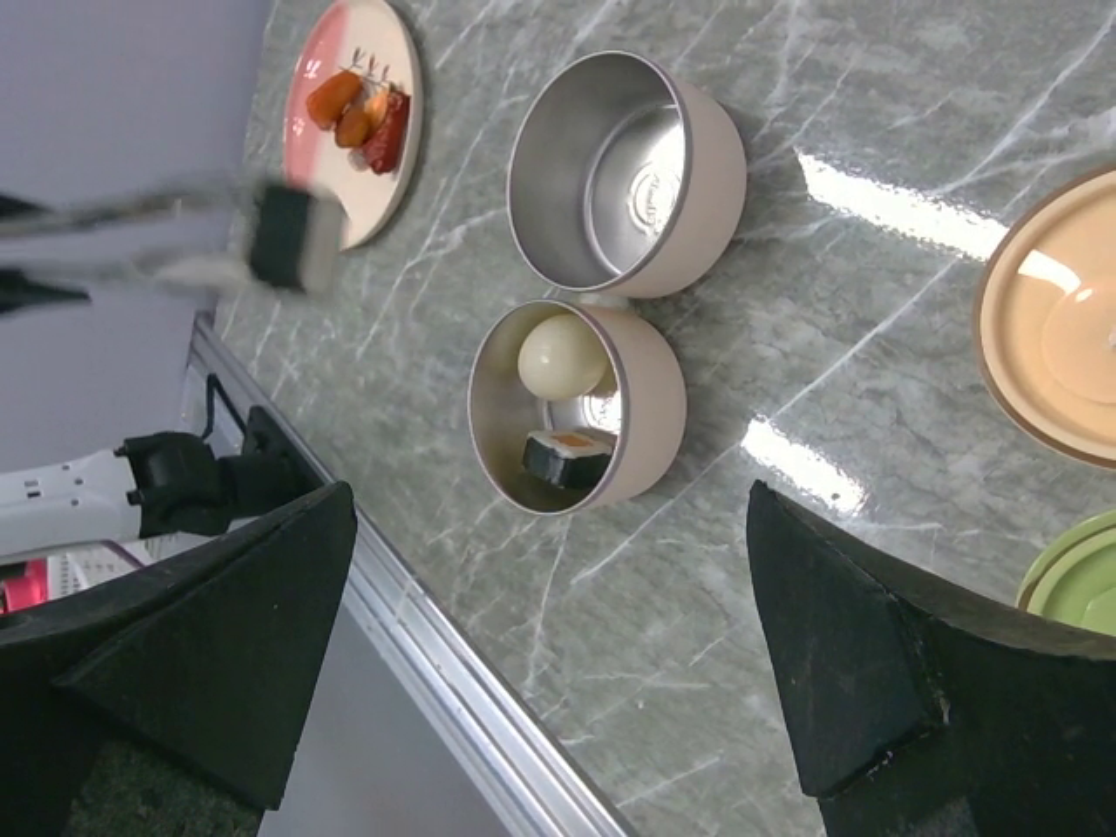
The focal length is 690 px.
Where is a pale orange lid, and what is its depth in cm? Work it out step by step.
Location: (1043, 321)
Opposite edges: (1045, 199), (1045, 442)
Size in pixels = 442 - 199 = 243 px
True size ~ 9.1 cm
Depth = focal length * true size / size in pixels = 690 * 9.1 / 243 = 25.8 cm
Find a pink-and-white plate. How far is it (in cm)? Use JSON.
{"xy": [367, 30], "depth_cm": 55.8}
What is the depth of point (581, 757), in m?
0.45
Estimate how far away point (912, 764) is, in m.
0.08
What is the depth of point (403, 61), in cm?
52.6
